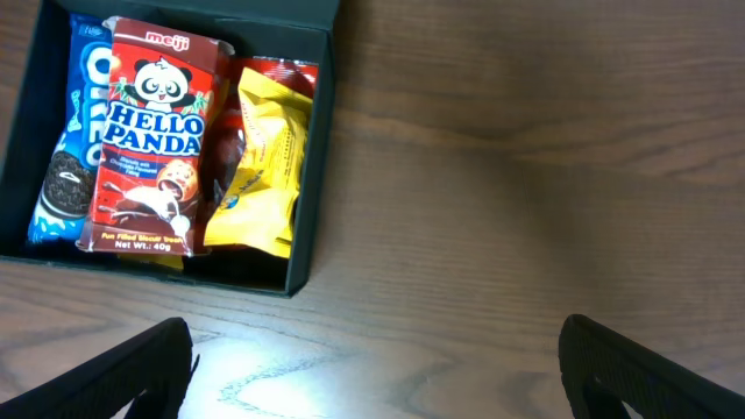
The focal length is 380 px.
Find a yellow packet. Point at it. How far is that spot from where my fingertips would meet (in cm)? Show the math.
Where the fingertips would meet: pixel (368, 346), depth ≈ 9.5 cm
Yellow packet: pixel (249, 221), depth ≈ 23.1 cm
Ahead = object depth - fingertip depth = 23.1 - 9.5 = 13.6 cm
Right of the fingertips ≈ -7.3 cm
Down from the fingertips ≈ -2.6 cm
Total distance = sqrt(ahead^2 + right^2 + down^2) = sqrt(13.6^2 + (-7.3)^2 + (-2.6)^2) = 15.7 cm
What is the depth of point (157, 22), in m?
0.260
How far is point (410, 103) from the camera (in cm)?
33.0
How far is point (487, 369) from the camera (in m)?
0.313
